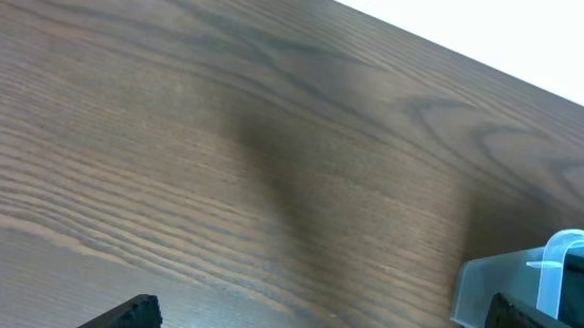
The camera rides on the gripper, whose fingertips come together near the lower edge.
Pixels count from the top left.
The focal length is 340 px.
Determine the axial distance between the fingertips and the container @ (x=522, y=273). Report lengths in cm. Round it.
14

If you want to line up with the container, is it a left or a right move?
right

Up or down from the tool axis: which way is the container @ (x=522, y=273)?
down

